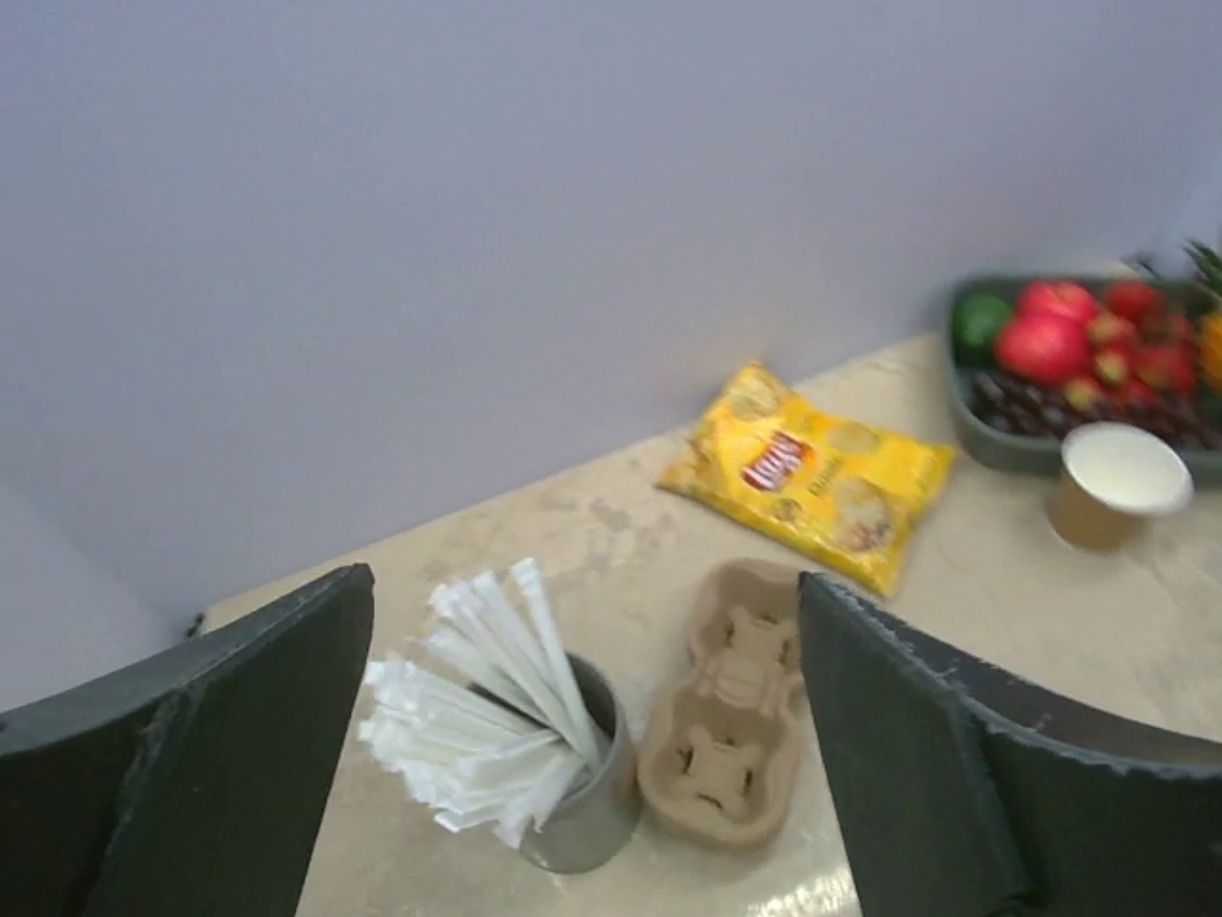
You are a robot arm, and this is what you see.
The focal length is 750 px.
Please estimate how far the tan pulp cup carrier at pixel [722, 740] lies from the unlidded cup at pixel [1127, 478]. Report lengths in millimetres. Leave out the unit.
388

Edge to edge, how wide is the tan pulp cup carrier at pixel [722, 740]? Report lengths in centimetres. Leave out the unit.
8.8

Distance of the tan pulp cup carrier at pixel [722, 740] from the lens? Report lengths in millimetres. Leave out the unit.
554

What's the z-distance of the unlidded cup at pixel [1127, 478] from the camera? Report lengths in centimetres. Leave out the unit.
59.5

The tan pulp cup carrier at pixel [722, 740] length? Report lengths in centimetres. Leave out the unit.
21.5

